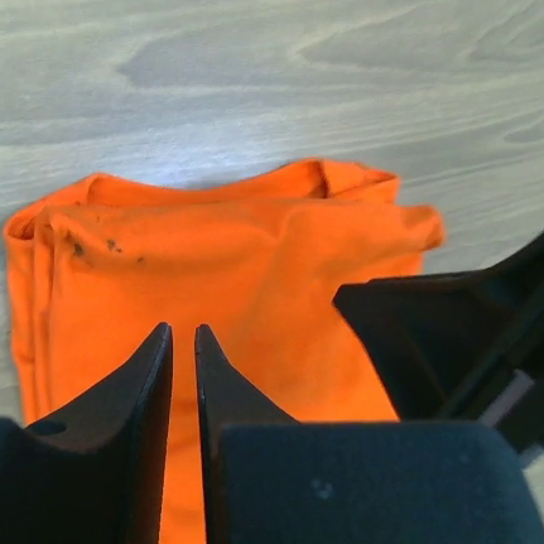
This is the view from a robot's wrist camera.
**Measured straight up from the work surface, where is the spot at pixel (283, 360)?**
2 centimeters

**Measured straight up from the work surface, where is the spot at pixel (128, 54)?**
0 centimeters

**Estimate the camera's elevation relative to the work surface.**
25 centimeters

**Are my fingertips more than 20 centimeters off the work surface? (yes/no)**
no

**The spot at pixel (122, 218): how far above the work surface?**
4 centimeters

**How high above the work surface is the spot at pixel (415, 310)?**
10 centimeters

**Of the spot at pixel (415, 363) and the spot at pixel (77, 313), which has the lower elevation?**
the spot at pixel (77, 313)

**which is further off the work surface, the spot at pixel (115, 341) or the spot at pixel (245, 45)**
the spot at pixel (115, 341)

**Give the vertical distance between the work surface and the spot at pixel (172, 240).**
4 centimeters

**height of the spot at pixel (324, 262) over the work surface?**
3 centimeters

